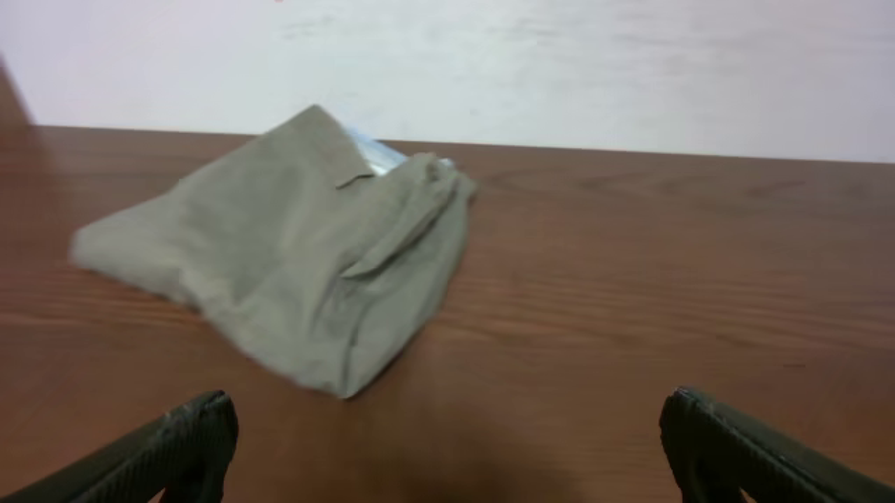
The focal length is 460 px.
forward TCP travel left to the cloth @ (246, 264):
21.4 cm.
required lateral move for the cloth @ (246, 264):
Left.
